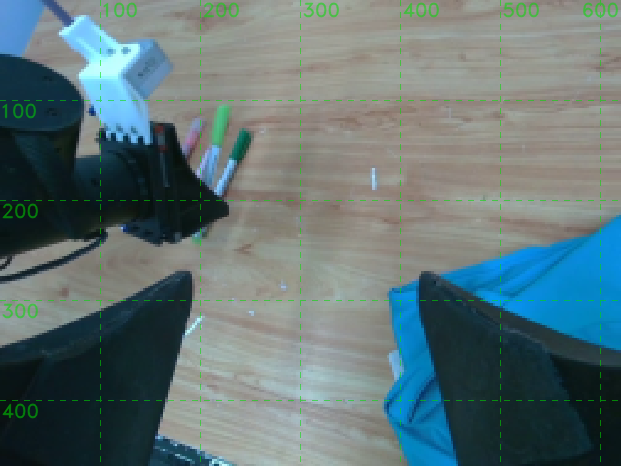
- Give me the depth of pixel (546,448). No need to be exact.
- 7 cm.
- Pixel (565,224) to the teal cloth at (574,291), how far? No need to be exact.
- 8 cm.
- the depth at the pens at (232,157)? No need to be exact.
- 45 cm.
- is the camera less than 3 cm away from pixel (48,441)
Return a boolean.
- False
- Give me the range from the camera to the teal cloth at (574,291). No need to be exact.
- 26 cm.
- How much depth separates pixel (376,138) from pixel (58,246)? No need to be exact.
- 11 cm.
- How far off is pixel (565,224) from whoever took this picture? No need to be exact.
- 32 cm.
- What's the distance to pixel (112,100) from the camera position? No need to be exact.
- 27 cm.
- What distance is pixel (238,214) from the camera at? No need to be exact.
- 43 cm.
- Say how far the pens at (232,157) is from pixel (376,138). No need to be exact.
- 17 cm.
